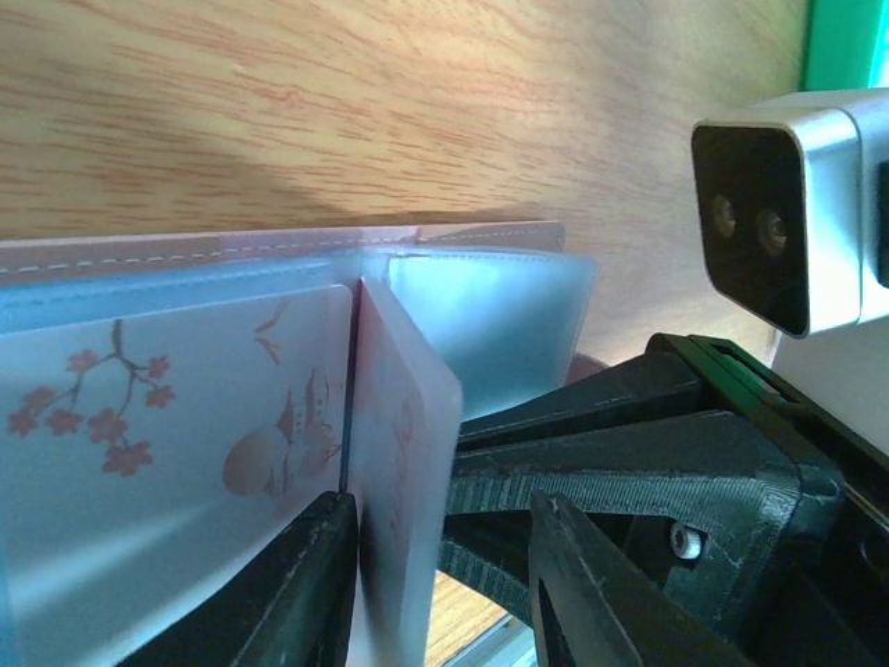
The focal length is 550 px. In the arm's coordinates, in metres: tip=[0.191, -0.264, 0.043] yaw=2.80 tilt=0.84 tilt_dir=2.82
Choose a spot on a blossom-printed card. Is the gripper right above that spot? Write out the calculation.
Blossom-printed card: at (171, 437)
Spot straight below the gripper: (338, 450)
Offset right in the image: about -0.030 m
Offset up in the image: about 0.018 m
Image right, in the arm's axes = (cos(yaw), sin(yaw)) = (cos(2.80), sin(2.80)) = (-0.942, 0.335)
Image up, in the arm's axes = (-sin(yaw), cos(yaw)) = (-0.335, -0.942)
Move = offset right * image right + offset up * image up = -0.030 * (-0.942, 0.335) + 0.018 * (-0.335, -0.942) = (0.022, -0.027) m
Target = tip + move = (0.191, -0.264) + (0.022, -0.027) = (0.213, -0.291) m
Length of the move = sqrt(0.022^2 + (-0.027)^2) = 0.035 m
Lined up (within 0.02 m)? 0.035 >= 0.02, so no
